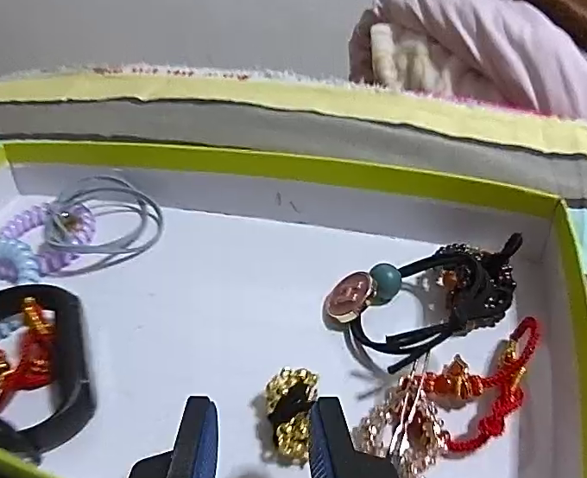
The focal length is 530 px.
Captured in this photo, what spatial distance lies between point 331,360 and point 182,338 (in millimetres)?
54

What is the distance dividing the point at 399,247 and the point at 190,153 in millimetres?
99

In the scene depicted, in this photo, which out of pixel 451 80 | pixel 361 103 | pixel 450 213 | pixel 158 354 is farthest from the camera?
pixel 451 80

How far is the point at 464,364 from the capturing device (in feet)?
0.538

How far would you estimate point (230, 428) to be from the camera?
15.9cm

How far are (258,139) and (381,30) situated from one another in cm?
37.6

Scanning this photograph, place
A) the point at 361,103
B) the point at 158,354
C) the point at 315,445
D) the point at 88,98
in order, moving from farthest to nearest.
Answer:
the point at 88,98
the point at 361,103
the point at 158,354
the point at 315,445

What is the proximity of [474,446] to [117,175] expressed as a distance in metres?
0.196

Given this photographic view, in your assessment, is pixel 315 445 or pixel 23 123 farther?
pixel 23 123

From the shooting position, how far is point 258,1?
1.152m

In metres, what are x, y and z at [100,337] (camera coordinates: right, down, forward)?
(-0.073, 0.037, 0.189)

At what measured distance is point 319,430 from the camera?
0.106m

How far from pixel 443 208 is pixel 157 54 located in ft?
3.682

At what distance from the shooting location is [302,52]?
1255mm

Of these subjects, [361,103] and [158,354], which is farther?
[361,103]

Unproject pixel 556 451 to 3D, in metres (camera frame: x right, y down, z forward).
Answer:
(0.082, 0.063, 0.140)

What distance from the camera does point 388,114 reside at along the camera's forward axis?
0.309 metres

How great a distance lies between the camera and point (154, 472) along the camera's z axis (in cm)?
8.8

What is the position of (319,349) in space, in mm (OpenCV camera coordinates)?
(9, 38, 182)

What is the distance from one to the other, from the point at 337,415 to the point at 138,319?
0.111 m

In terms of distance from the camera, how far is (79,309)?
0.174 metres

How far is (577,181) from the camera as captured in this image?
0.252m

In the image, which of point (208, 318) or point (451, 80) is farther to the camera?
point (451, 80)
